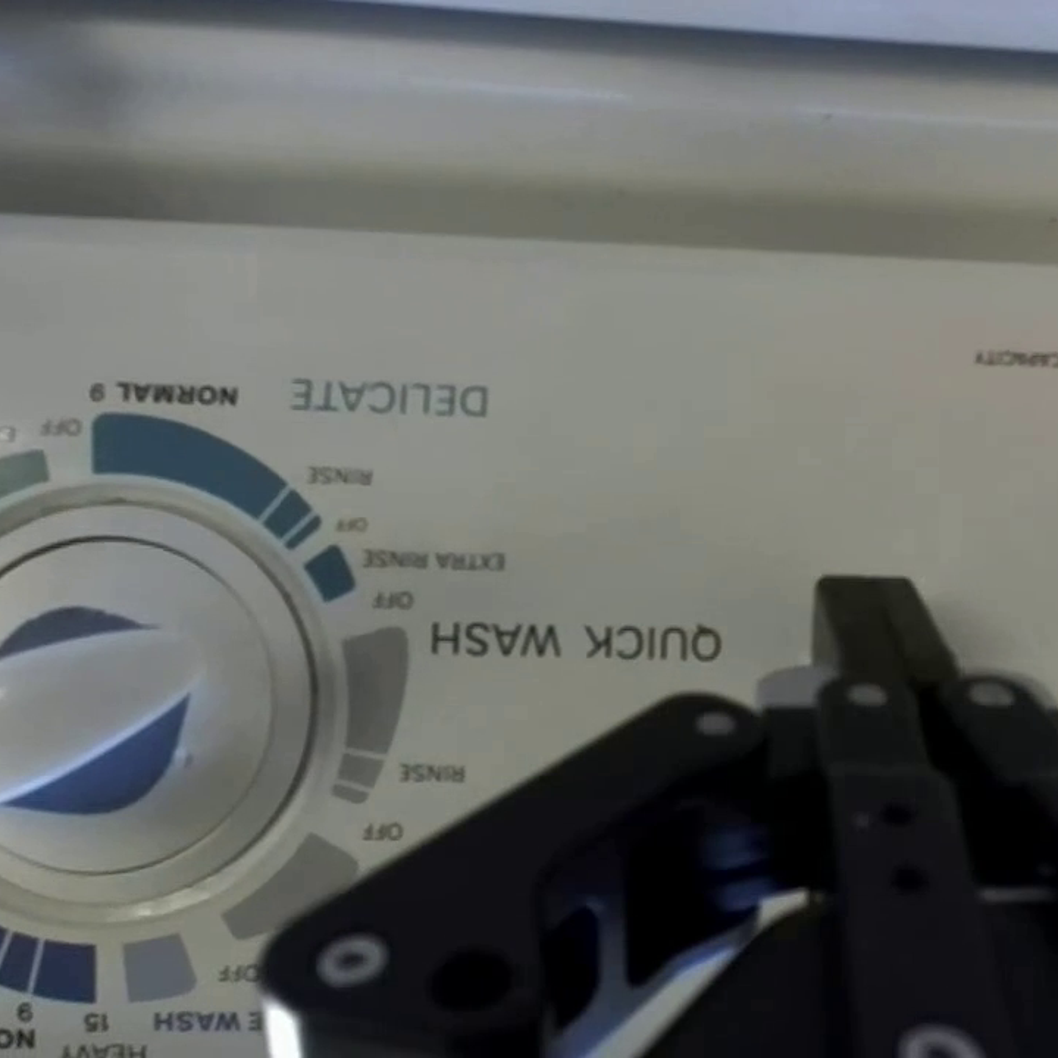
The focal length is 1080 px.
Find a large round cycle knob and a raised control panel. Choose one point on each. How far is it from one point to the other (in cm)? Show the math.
Large round cycle knob: at (69, 719), depth ≈ 14.1 cm
Raised control panel: at (745, 368), depth ≈ 18.4 cm
Offset across the image ≈ 10.6 cm
Depth offset = 18.4 - 14.1 = 4.3 cm
Straight-line distance = sqrt(offset across the image^2 + depth offset^2) = sqrt(10.6^2 + 4.3^2) = 11.4 cm
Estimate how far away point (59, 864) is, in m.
0.167
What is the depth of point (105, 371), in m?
0.177
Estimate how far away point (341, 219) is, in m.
0.208
